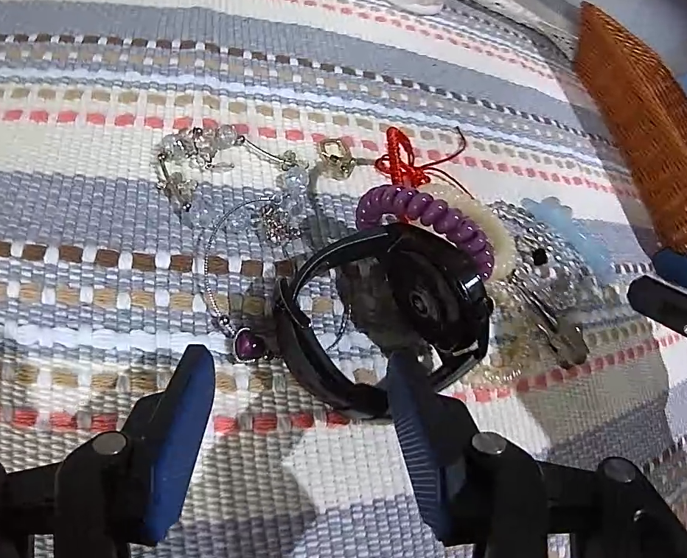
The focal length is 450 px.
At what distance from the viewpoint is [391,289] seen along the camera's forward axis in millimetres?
175

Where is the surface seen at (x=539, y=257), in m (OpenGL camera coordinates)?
(0.100, 0.009, -0.216)

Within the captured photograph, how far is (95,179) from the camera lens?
0.150 meters

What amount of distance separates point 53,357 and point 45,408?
0.017 metres

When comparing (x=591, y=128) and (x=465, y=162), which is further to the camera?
(x=591, y=128)

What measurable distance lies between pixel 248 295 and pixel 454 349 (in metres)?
0.075

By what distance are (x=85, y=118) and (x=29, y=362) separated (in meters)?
0.104

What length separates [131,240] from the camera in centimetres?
14.5

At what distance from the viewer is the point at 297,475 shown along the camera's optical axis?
0.137 meters

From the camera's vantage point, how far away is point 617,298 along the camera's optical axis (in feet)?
0.810

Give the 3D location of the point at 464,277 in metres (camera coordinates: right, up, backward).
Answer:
(0.039, 0.000, -0.143)

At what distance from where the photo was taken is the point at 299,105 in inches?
8.19

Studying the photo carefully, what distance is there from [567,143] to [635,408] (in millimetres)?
198

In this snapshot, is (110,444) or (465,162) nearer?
(110,444)

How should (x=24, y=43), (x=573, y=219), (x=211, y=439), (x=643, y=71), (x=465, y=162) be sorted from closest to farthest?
(x=211, y=439), (x=24, y=43), (x=465, y=162), (x=573, y=219), (x=643, y=71)

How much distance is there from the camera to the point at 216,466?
0.419 ft

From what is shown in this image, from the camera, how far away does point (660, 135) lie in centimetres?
28.3

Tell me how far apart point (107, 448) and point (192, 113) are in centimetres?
15.2

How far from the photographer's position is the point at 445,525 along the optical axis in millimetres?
68

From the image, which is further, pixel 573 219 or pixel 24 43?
pixel 573 219

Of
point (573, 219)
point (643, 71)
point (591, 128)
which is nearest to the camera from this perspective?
point (573, 219)

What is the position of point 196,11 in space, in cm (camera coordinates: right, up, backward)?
(-8.0, 14.8, -21.0)

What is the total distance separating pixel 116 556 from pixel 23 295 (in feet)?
0.356
